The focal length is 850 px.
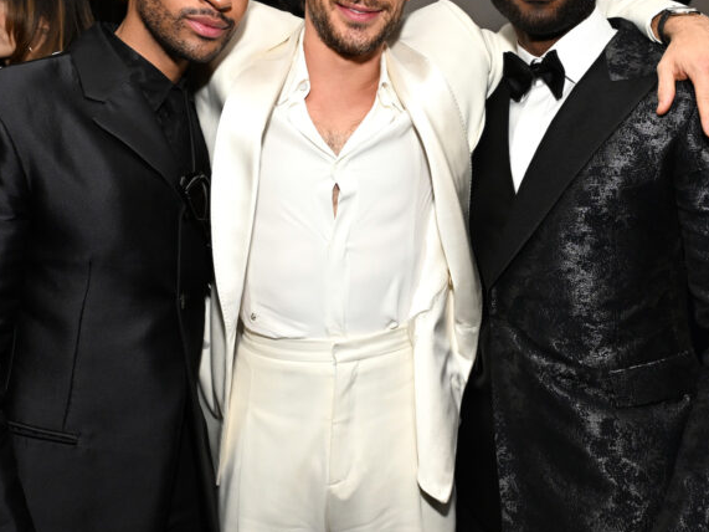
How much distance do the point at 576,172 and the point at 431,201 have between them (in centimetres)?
35

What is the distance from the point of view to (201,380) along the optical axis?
1.73m

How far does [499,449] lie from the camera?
5.19 ft

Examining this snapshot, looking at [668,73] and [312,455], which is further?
[312,455]

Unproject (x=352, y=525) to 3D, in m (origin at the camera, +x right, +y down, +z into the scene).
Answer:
(-0.01, 0.50, 1.68)

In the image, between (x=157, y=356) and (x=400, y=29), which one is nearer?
(x=157, y=356)

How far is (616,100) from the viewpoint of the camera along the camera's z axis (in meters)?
1.41

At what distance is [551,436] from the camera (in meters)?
1.50

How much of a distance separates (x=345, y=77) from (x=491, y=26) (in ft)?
11.7

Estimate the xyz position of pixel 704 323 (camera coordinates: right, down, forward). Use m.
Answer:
(0.57, 0.09, 1.39)

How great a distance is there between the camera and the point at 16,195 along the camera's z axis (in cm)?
135

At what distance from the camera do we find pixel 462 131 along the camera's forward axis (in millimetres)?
1610

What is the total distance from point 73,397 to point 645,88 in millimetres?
1077

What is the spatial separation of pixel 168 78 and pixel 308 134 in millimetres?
282

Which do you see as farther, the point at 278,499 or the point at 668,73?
the point at 278,499

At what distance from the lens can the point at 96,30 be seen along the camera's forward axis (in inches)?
59.7

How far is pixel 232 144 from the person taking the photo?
1535 millimetres

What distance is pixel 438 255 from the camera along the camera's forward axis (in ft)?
5.47

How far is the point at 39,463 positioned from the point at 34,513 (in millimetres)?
83

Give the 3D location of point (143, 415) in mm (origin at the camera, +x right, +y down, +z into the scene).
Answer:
(-365, 258, 1475)

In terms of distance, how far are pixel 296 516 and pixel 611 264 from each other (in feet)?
2.53
